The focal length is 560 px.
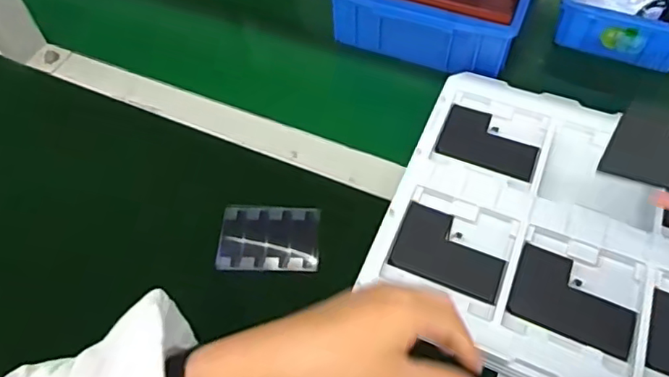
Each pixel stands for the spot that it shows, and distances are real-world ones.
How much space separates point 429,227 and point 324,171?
4.78 inches

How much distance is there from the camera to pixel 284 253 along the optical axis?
1.666 feet

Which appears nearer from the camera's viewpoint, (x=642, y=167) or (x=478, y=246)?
(x=642, y=167)

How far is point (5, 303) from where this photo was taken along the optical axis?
944mm

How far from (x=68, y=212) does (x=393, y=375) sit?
806 mm

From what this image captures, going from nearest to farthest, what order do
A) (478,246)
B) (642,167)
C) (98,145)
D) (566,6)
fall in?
(642,167) → (478,246) → (566,6) → (98,145)

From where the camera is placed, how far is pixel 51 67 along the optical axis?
644 mm

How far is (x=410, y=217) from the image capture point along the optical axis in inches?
19.89

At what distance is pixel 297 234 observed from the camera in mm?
520

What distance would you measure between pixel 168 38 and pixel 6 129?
0.360 m

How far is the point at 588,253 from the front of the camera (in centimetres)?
48.8

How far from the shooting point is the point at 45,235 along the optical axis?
952mm

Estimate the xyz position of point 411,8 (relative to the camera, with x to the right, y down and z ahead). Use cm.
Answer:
(8.0, -19.0, 58.4)

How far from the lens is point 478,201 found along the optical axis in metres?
0.513

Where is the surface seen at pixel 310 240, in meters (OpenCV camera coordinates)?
(-0.023, 0.047, 0.519)

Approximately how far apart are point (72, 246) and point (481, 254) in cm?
78.6

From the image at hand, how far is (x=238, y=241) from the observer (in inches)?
20.18

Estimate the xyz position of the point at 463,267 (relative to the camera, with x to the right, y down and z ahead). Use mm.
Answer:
(108, 66, 486)

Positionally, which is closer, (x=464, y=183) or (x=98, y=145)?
(x=464, y=183)

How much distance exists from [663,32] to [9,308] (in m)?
1.044

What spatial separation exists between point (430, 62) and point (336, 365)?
15.54 inches

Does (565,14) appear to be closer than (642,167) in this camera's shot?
No

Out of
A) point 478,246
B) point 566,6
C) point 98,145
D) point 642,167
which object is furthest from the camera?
point 98,145
